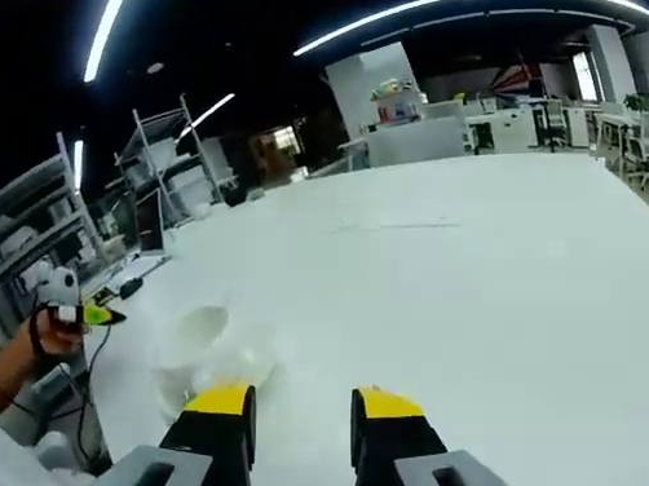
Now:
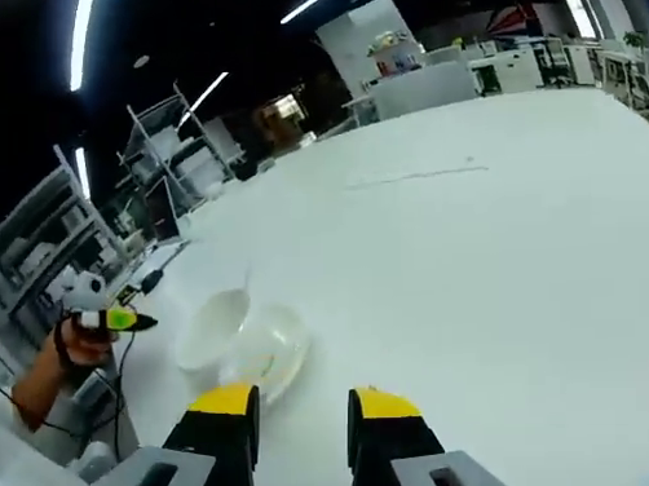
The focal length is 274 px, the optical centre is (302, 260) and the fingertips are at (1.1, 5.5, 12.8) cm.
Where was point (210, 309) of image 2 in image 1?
[188, 320]
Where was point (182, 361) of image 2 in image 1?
[159, 361]
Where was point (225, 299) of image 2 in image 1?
[204, 313]
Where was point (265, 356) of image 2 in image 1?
[231, 375]
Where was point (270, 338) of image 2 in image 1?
[239, 359]
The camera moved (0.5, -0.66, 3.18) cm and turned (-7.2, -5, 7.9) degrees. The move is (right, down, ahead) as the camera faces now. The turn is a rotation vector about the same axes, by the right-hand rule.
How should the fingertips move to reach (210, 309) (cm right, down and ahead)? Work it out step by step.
Same point in image 1: (188, 320)
Lens distortion: too large to triangulate
Depth by eye ≈ 28.5 cm
Right of the camera ≈ -10.2 cm
Down from the camera ≈ 5.4 cm
From the fingertips = (right, down, depth) - fingertips = (-10.2, 5.4, 28.5) - (1.1, 5.5, 12.8) = (-11.3, -0.1, 15.7) cm
Would the fingertips close on that exact spot? no
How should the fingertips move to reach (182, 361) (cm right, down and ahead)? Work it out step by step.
Same point in image 1: (159, 361)
Lens distortion: too large to triangulate
Depth by eye ≈ 22.0 cm
Right of the camera ≈ -10.9 cm
Down from the camera ≈ 9.2 cm
From the fingertips = (right, down, depth) - fingertips = (-10.9, 9.2, 22.0) - (1.1, 5.5, 12.8) = (-12.0, 3.7, 9.2) cm
Would the fingertips close on that exact spot? no
